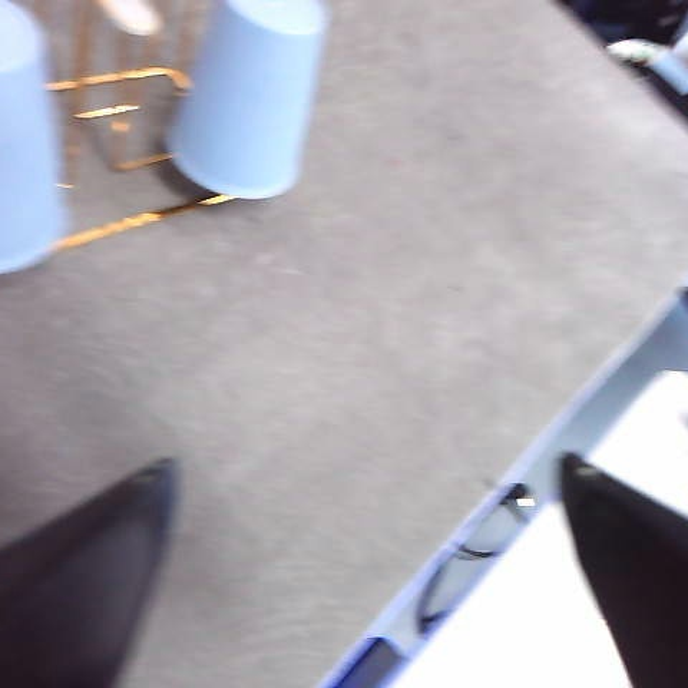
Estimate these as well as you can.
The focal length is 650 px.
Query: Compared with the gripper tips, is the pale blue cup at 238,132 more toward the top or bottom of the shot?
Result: Top.
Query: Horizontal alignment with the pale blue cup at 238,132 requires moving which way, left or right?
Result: Left.
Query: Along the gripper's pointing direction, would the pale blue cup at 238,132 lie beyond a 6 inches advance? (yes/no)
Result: Yes.
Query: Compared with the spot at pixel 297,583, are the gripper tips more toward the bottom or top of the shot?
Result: Top.
